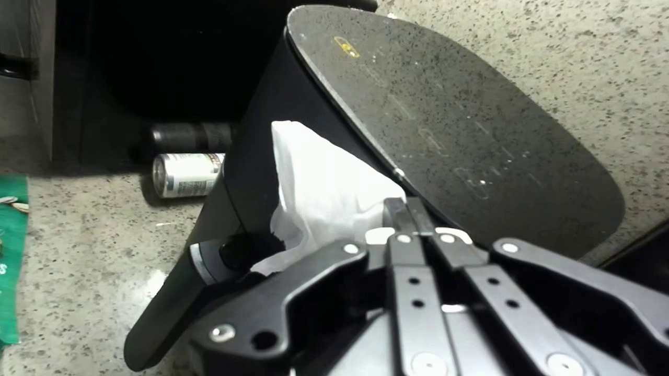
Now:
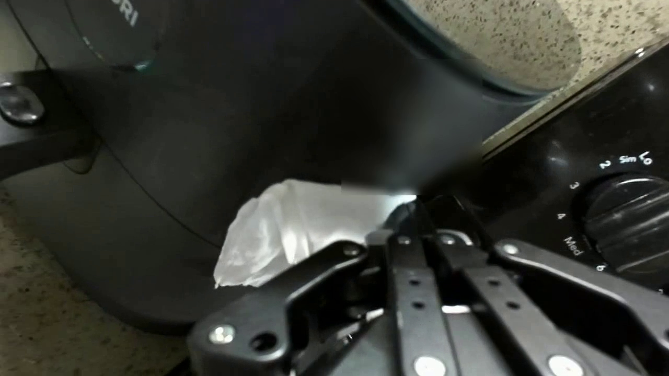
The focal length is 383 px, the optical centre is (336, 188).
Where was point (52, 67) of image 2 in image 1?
[247, 230]
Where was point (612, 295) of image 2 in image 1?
on the gripper
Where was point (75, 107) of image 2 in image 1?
[258, 255]
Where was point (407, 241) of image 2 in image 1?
on the gripper
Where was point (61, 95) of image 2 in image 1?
[251, 248]
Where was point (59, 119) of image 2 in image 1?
[249, 263]
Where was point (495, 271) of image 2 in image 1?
on the gripper
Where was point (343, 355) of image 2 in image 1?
on the gripper
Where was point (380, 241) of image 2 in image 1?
on the gripper
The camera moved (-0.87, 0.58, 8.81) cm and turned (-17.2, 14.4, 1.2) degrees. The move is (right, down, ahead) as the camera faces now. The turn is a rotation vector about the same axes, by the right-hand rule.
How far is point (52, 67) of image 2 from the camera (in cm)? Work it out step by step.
Same point in image 1: (247, 230)
Lens distortion: small
Corrected for the turn = (247, 230) rotated by (17.2, -14.4, -1.2) degrees = (134, 115)
Shift in x = 134 − 52 = 82 px
Pixels from centre = 134 − 336 = -202 px
Depth = (focal length × move right − pixels from centre × move ahead) ÷ shift = (383 × (-0.87) − (-202) × 8.81) ÷ 82 = (-333.21 − (-1779.62)) ÷ 82 = 1446.41 ÷ 82 = 17.6 cm
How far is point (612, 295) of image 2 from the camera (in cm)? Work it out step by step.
Same point in image 1: it moves with the camera, so can't triangulate
Depth ≈ 9.5 cm
